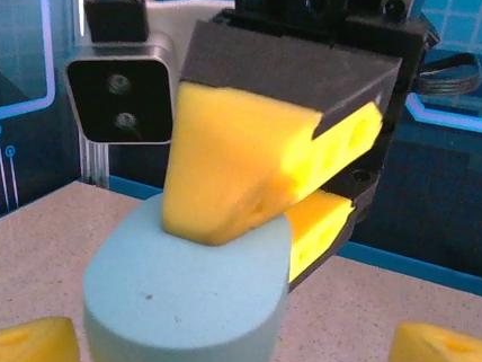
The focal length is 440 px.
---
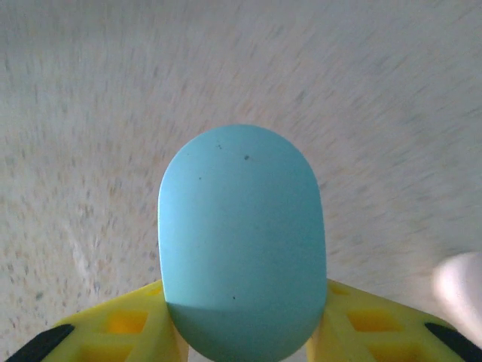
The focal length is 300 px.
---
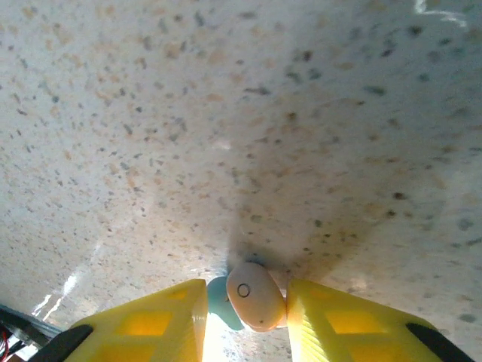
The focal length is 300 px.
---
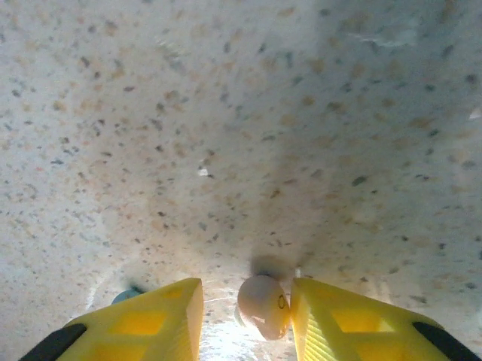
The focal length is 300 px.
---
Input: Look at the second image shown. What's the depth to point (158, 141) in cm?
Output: 21.2 cm
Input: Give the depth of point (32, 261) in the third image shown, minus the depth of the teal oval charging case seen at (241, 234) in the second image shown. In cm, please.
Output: 12.7 cm
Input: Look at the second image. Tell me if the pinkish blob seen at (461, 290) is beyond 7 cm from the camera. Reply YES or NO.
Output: YES
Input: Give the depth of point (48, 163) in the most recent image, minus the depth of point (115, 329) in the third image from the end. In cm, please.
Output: 2.6 cm
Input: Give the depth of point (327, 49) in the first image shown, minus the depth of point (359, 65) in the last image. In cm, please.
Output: 6.4 cm
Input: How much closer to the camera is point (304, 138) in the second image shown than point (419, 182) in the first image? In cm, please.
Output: 41.6 cm
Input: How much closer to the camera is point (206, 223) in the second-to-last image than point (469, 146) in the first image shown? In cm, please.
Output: 49.1 cm
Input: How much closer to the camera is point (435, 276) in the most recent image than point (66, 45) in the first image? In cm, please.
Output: 64.4 cm
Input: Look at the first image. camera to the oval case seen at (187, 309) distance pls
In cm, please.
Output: 7.3 cm
